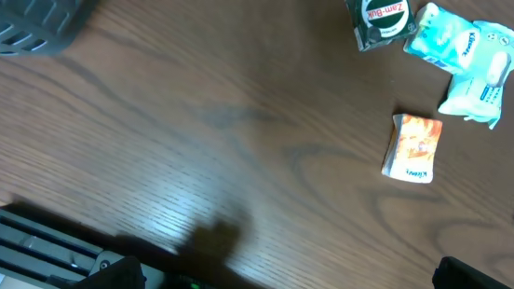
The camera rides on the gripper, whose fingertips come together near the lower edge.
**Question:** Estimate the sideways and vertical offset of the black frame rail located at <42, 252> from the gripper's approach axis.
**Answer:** Left by 24.4 centimeters; down by 13.5 centimeters

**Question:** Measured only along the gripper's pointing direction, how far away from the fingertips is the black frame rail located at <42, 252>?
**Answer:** 16.1 centimeters

